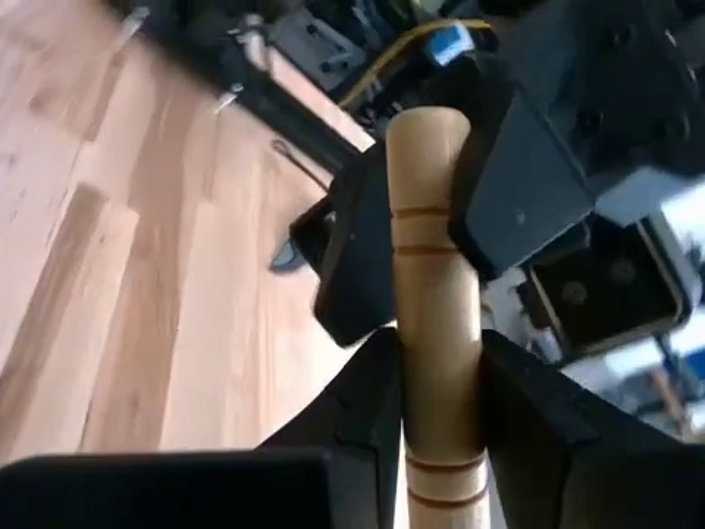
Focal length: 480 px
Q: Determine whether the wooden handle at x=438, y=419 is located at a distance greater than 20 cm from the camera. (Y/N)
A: N.
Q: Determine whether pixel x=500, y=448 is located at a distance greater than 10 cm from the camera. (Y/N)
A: N.
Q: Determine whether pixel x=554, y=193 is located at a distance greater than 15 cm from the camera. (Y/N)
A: N.
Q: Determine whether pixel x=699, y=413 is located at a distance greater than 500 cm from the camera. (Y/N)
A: N.
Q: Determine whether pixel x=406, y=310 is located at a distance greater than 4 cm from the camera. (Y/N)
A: Y.
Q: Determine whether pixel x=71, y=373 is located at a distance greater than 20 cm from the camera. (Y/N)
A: Y.
